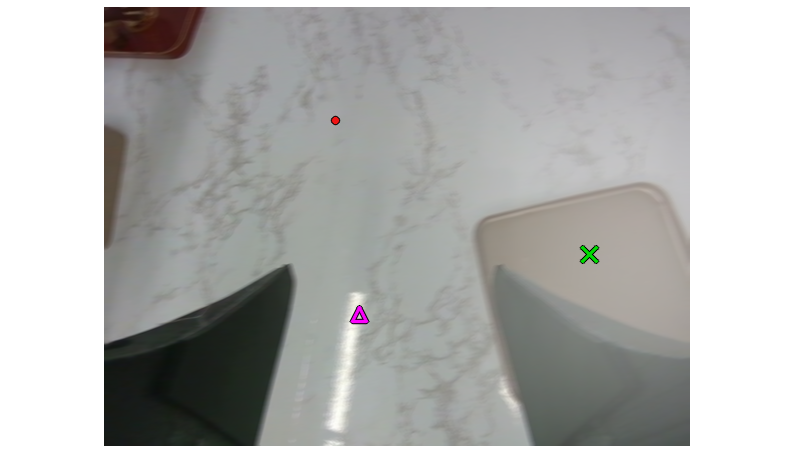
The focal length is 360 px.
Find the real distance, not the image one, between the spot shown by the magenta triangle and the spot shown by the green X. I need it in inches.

About 9.4 inches

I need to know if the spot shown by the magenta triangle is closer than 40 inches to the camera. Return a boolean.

True

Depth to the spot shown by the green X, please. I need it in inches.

About 13.6 inches

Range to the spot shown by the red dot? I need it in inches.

About 17.6 inches

